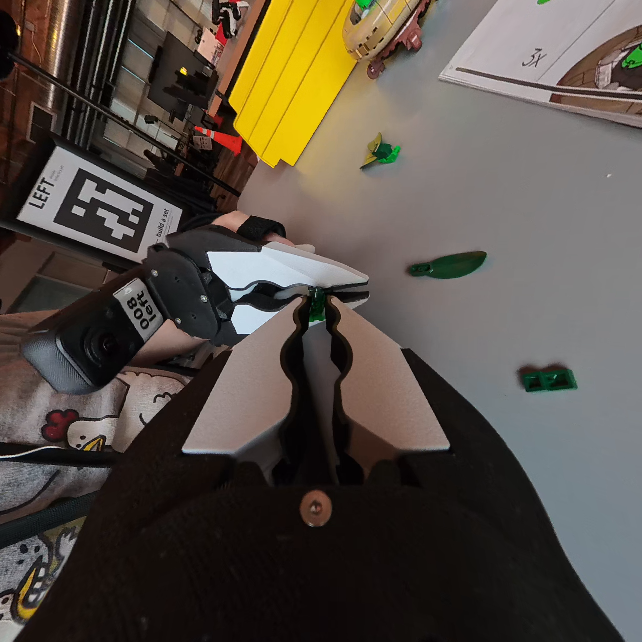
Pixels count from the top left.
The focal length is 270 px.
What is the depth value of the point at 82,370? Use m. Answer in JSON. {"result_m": 0.143}
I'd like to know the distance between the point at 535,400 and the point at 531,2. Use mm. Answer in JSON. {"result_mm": 258}
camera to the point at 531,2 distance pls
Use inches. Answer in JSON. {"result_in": 7.0}
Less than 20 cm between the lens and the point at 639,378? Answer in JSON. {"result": true}
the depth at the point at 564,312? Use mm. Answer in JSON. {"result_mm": 119}
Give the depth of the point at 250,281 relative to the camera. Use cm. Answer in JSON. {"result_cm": 17.5}
